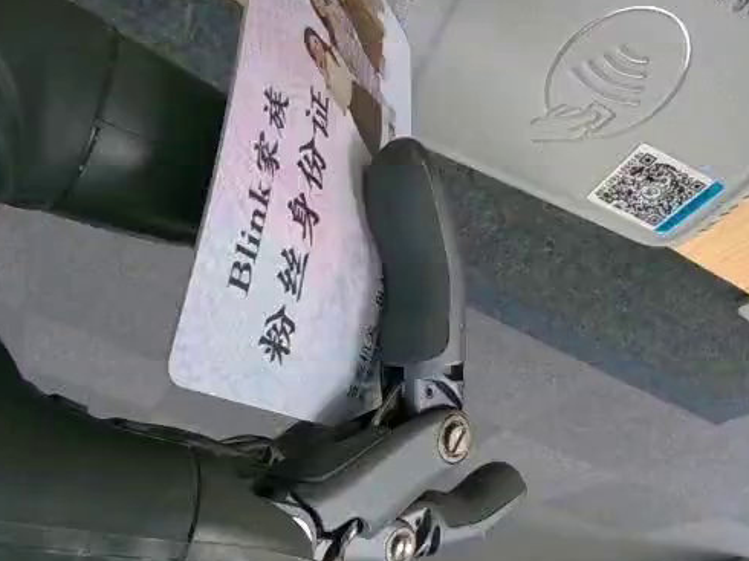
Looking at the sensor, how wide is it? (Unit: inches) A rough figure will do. About 1 inch, judging by the image.
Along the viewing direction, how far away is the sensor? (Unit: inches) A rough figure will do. It's about 6 inches away.
